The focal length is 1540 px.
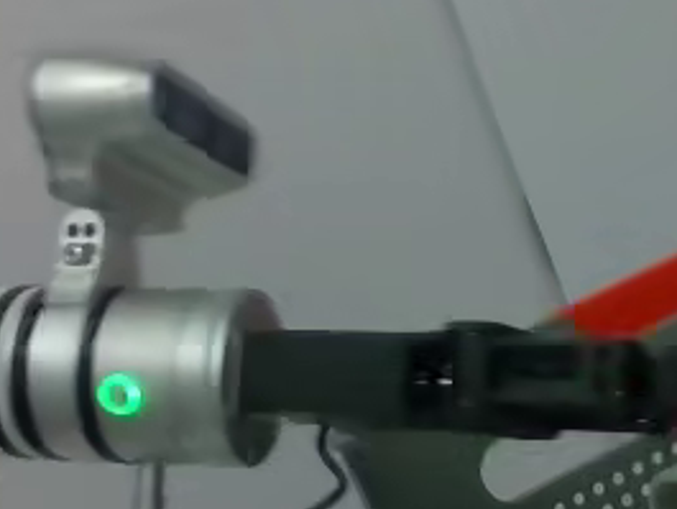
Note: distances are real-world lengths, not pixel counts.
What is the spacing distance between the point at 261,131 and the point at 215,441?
0.402m

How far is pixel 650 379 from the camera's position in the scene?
461 millimetres

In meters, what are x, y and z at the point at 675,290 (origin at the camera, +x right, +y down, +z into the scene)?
(0.145, 0.015, 0.659)

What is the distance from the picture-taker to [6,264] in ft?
2.686

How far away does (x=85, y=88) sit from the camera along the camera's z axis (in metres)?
0.505

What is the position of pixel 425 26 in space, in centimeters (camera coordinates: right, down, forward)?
(5.1, -13.1, 90.4)

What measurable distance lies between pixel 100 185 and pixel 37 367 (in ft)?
0.214

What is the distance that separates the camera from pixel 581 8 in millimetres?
803

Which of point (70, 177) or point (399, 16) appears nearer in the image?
point (70, 177)

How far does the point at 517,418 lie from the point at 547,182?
0.438m

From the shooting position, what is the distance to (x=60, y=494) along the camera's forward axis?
815 mm

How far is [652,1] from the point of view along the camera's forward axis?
753mm

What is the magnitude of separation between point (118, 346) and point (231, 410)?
0.041 meters

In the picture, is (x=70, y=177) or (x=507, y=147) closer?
(x=70, y=177)

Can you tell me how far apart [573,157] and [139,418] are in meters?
0.428

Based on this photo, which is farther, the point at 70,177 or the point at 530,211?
the point at 530,211

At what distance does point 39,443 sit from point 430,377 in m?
0.130

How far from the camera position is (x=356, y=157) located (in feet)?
2.901

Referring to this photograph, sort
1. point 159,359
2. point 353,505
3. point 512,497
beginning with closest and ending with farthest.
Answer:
point 159,359 → point 512,497 → point 353,505

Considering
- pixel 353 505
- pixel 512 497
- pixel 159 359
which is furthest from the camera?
pixel 353 505

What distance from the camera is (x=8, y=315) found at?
504 mm

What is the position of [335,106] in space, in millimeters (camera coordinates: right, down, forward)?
(-1, -84, 883)

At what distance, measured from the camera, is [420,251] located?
89.1cm
